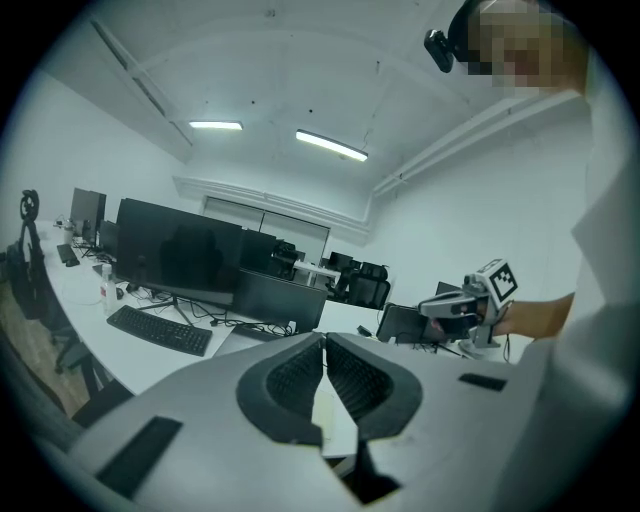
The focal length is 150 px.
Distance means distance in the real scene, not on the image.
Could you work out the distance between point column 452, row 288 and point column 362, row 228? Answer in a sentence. The direct distance between point column 452, row 288 and point column 362, row 228 works out to 3.03 meters.
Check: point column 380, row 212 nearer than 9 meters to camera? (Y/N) Y
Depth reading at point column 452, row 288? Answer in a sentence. From the viewpoint of this photo, point column 452, row 288 is 0.75 meters away.
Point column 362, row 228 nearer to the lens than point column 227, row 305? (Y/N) N
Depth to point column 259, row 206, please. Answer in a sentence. From the viewpoint of this photo, point column 259, row 206 is 3.47 meters away.
